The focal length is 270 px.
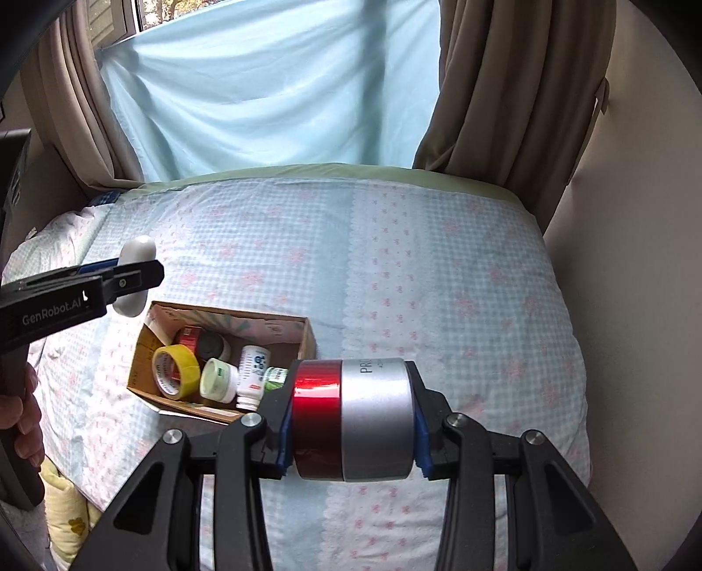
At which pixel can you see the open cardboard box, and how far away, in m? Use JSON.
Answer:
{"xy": [307, 336], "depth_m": 0.384}

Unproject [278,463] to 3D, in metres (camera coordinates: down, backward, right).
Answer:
(0.047, -0.065, -0.021)

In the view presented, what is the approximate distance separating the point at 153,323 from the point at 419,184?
709mm

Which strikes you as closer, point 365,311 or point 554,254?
point 365,311

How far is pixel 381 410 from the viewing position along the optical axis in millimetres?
86

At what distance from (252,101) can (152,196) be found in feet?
1.592

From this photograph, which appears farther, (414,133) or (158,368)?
(414,133)

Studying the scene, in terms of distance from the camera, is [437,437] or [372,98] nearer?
[437,437]

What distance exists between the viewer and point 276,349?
1.505 feet

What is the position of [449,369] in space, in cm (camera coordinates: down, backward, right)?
(12.1, -43.9, 17.1)

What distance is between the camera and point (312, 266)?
1.798ft

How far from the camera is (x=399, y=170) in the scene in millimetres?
710

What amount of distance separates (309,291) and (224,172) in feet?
1.895

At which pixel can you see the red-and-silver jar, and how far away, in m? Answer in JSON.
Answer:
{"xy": [353, 420], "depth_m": 0.084}

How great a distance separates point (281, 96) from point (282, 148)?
22.1cm

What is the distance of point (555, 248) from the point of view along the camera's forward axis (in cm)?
69.8

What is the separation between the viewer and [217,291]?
0.523m

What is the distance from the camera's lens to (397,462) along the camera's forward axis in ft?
0.269

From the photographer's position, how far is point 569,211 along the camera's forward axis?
23.75 inches
